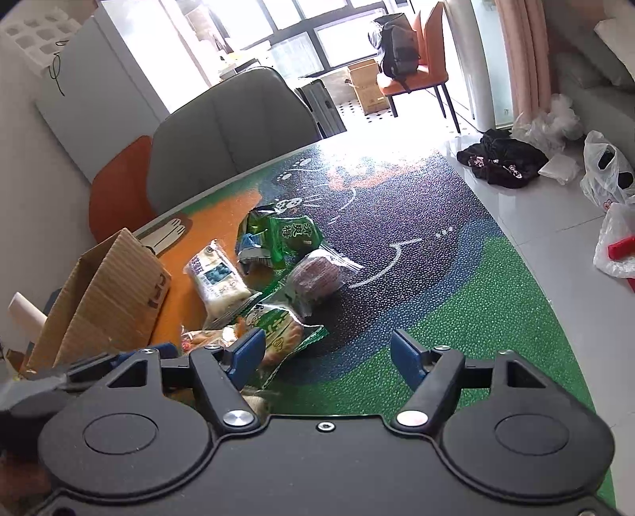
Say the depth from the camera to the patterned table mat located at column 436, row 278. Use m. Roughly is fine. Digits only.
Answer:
0.22
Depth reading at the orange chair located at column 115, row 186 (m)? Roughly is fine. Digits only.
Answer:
0.85
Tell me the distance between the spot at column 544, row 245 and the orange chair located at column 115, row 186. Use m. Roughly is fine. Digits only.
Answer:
1.67
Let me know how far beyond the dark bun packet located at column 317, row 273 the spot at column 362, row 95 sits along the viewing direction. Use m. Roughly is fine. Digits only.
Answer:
2.00
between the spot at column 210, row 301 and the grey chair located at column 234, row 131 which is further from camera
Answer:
grey chair located at column 234, row 131
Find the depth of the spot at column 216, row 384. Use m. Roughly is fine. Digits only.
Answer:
0.07
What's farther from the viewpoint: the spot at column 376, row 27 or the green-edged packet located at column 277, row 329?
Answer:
spot at column 376, row 27
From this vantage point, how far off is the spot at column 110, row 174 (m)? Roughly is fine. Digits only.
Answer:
0.84
